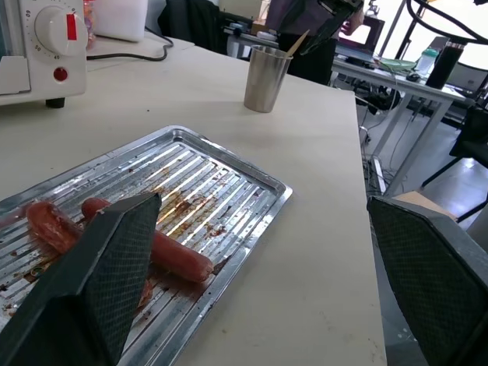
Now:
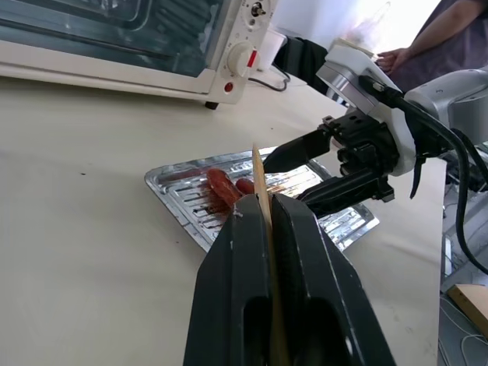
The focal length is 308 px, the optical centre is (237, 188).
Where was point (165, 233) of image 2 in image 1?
out of view
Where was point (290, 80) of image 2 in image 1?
[173, 45]
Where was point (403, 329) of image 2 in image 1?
[344, 333]
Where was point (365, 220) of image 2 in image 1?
[276, 195]
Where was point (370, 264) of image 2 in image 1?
[289, 255]
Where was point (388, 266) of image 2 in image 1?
[313, 247]
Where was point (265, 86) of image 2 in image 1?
[141, 58]
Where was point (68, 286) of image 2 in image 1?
out of view
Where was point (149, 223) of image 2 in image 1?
out of view
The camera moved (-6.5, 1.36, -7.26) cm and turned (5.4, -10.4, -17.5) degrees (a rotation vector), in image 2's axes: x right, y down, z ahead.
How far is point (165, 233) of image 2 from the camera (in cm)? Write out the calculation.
Same point in image 1: out of view, so can't triangulate
Depth ≈ 21.1 cm
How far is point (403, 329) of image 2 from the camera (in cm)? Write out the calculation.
Same point in image 1: (344, 333)
Lens distortion: small
Corrected for the turn = (344, 333) rotated by (-5.4, 10.4, 17.5) degrees = (357, 421)
Parallax in y = 421 − 329 = 92 px
Pixels from centre = 421 − 188 = 233 px
Depth = (focal length × move down − pixels from centre × move ahead) ÷ parallax = (308 × 1.36 − 233 × (-7.26)) ÷ 92 = (418.88 − (-1691.58)) ÷ 92 = 2110.46 ÷ 92 = 22.9 cm
